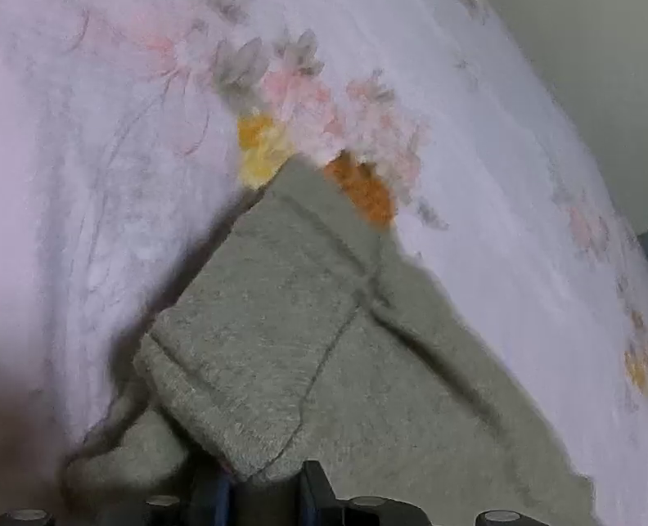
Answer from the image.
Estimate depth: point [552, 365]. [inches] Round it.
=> Approximately 19 inches.
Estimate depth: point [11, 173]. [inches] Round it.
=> Approximately 7 inches.
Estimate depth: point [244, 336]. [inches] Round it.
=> Approximately 7 inches.
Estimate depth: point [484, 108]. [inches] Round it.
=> Approximately 26 inches.
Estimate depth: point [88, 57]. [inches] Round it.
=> Approximately 9 inches.
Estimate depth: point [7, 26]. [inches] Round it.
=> Approximately 7 inches.
